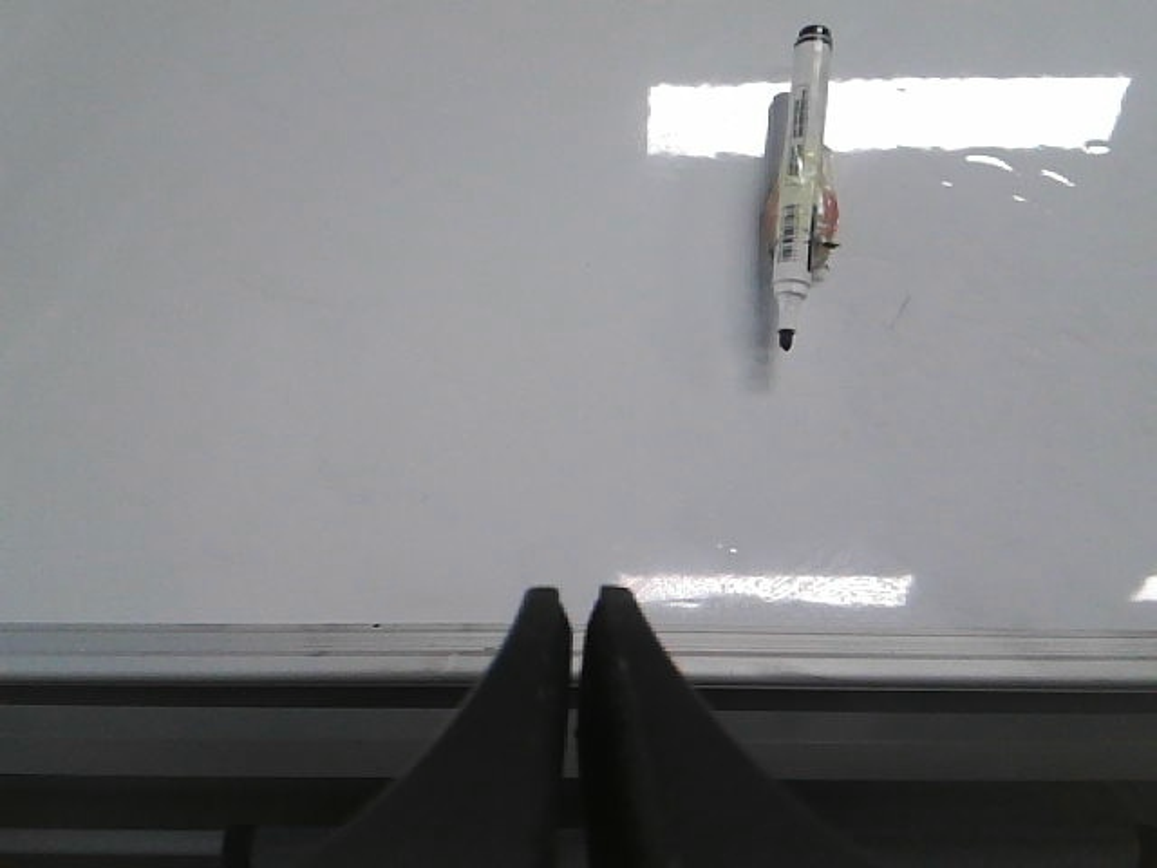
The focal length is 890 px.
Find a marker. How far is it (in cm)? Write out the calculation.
Location: (801, 163)
Edges: (777, 186), (820, 188)
Span in the image = sqrt((820 - 777)**2 + (188 - 186)**2) = 43 px
True span ~ 1.7 cm
Depth = focal length * true span / span in the image = 890 * 1.7 / 43 = 35.2 cm
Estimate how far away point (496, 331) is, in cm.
35.5
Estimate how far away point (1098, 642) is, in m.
0.33
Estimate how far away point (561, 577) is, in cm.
33.0
